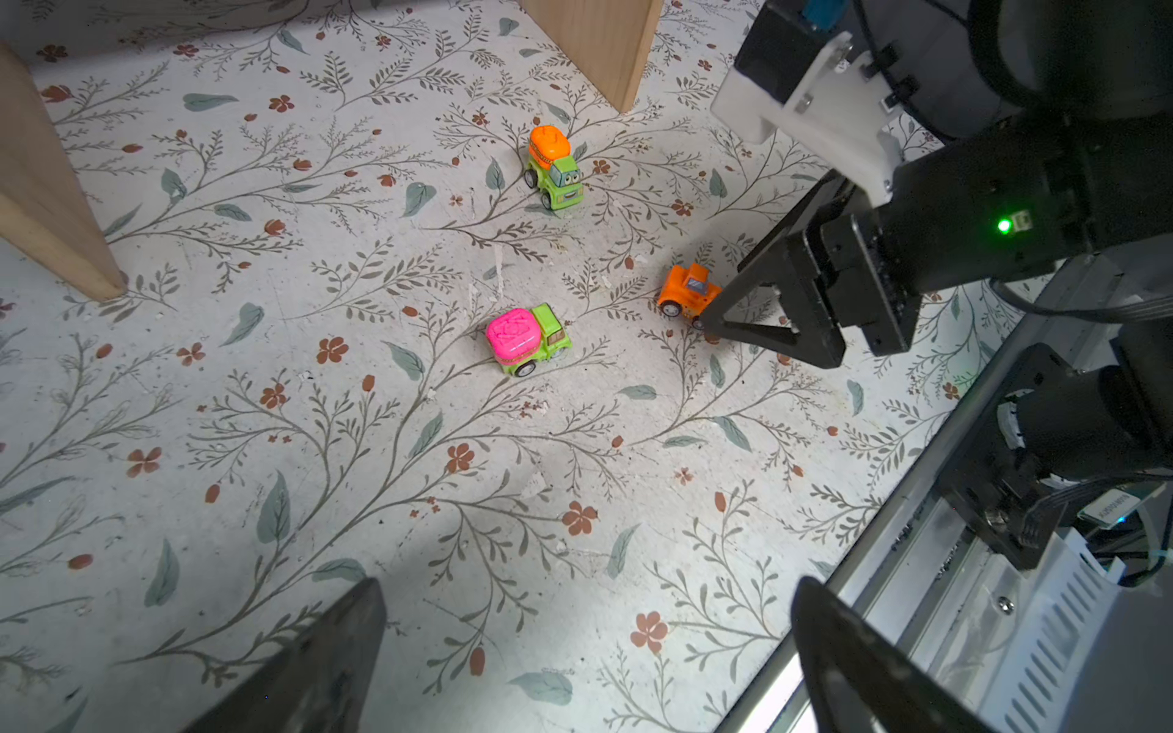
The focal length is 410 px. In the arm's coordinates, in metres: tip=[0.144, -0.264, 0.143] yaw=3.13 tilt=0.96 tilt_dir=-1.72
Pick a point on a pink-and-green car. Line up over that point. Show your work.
Pink-and-green car: at (527, 334)
Going straight down, the gripper lands at: (533, 600)
Error right in the picture ≈ -0.012 m
Error up in the picture ≈ 0.124 m
Picture right, in the arm's axes = (cos(yaw), sin(yaw)) = (cos(3.13), sin(3.13)) = (-1.000, 0.012)
Picture up, in the arm's axes = (-sin(yaw), cos(yaw)) = (-0.012, -1.000)
Move = error right × picture right + error up × picture up = -0.012 × (-1.000, 0.012) + 0.124 × (-0.012, -1.000) = (0.011, -0.124) m
Target = tip + move = (0.144, -0.264) + (0.011, -0.124) = (0.155, -0.388) m
Distance to move = √(0.011² + (-0.124)²) = 0.124 m
Already lined up (within 0.02 m)? 0.124 ≥ 0.02, so no
